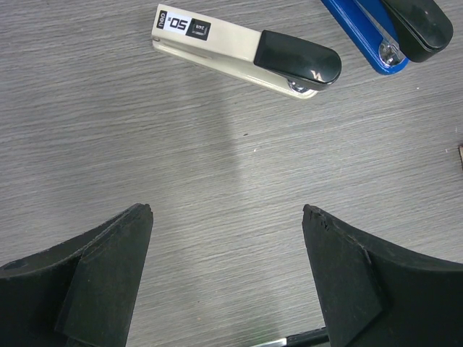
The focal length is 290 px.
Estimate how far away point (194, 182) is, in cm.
27.0
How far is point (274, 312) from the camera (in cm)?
31.0
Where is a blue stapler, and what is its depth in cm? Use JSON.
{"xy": [394, 32], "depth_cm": 21.7}
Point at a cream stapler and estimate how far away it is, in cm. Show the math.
Location: (293, 66)
Opposite edges: (154, 23), (335, 80)
Size in pixels = √((335 - 154)² + (80 - 23)²) = 190 px
Physical size ≈ 14.0 cm
Distance from the camera = focal length · physical size / size in pixels = 290 · 14.0 / 190 = 21.4 cm
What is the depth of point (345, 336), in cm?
9.6
